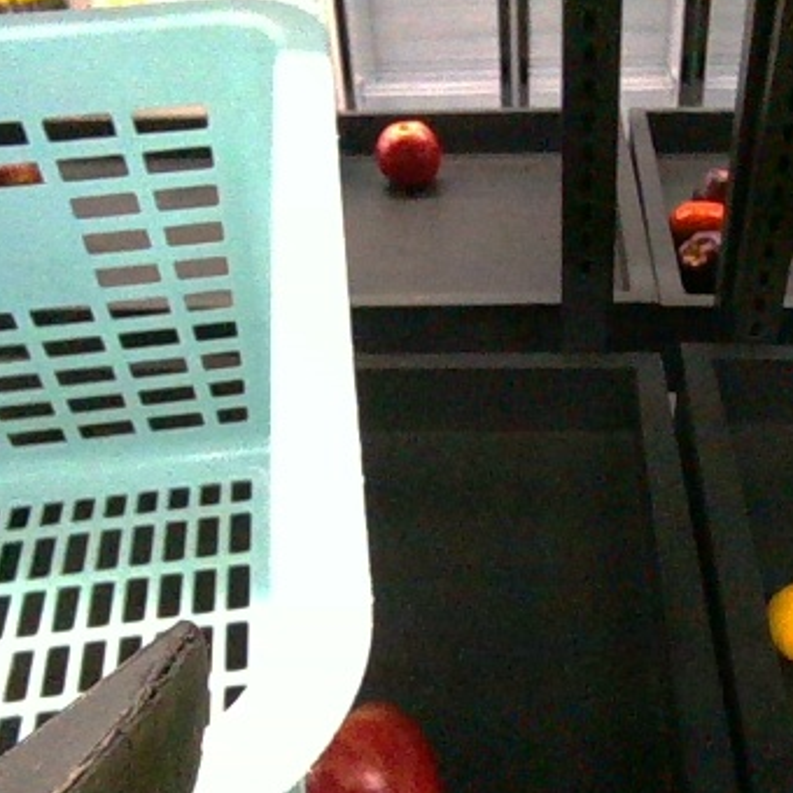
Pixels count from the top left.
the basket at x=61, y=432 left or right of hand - left
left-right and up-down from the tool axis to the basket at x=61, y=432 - left 0.216m, then down 0.135m
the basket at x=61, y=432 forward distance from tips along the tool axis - 0.298m
